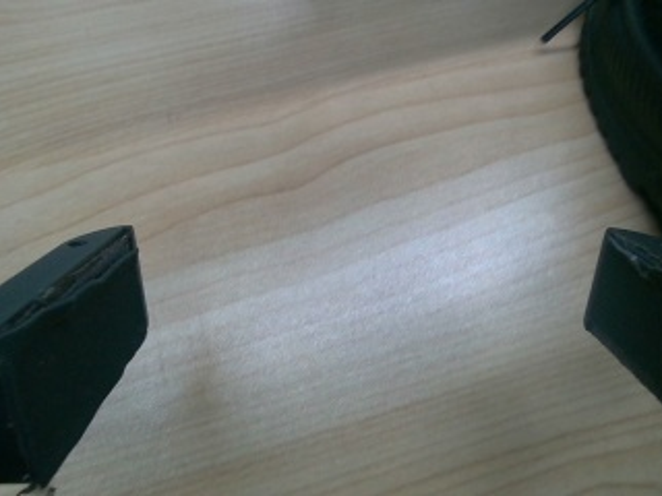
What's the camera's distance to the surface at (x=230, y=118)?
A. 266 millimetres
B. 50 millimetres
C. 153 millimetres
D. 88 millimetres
C
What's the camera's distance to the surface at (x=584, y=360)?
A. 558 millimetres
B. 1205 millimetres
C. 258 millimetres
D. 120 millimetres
D
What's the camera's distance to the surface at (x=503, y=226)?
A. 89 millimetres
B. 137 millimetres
B
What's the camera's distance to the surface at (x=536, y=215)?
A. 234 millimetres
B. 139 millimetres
B
